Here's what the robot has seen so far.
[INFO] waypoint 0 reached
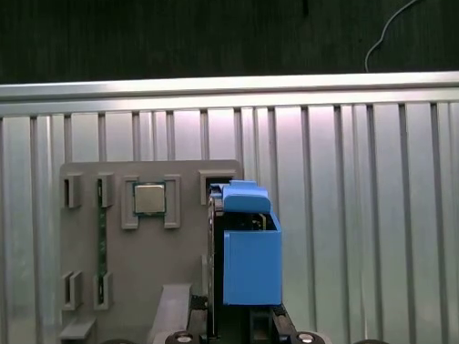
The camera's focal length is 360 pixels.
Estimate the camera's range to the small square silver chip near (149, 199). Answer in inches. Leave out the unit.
15.5
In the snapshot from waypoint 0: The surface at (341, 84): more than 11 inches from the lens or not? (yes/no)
Yes.
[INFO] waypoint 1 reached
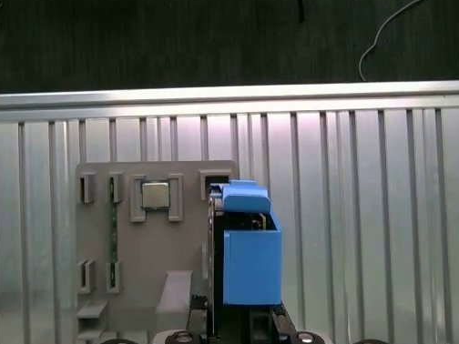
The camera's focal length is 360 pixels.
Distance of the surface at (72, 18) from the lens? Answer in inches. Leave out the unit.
48.2
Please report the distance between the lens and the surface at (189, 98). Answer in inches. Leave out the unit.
18.3
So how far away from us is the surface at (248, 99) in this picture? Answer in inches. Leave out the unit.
18.8
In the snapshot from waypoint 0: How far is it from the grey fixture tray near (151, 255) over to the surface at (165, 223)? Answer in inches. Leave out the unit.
1.7
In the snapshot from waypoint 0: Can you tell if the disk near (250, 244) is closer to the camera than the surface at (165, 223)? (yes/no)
Yes.
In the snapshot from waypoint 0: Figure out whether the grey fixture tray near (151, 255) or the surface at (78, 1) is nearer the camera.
grey fixture tray near (151, 255)
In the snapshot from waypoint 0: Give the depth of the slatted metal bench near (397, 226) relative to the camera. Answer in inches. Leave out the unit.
17.2
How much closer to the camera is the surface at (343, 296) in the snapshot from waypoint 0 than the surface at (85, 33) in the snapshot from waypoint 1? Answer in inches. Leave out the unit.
31.4
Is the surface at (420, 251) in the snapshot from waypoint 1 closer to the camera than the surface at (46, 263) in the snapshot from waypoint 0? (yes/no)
No.
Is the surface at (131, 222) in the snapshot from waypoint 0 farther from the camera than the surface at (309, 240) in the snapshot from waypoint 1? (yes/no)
No.
